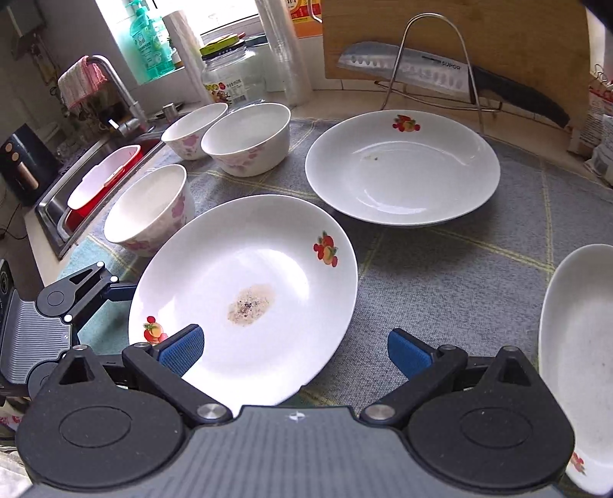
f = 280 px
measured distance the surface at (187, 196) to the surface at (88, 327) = 18 centimetres.
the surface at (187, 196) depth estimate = 26 centimetres.
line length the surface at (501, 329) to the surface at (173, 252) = 26 centimetres.
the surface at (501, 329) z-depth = 15 centimetres.
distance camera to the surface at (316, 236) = 21 centimetres.
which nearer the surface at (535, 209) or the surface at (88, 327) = The surface at (535, 209).
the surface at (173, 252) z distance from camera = 24 centimetres.
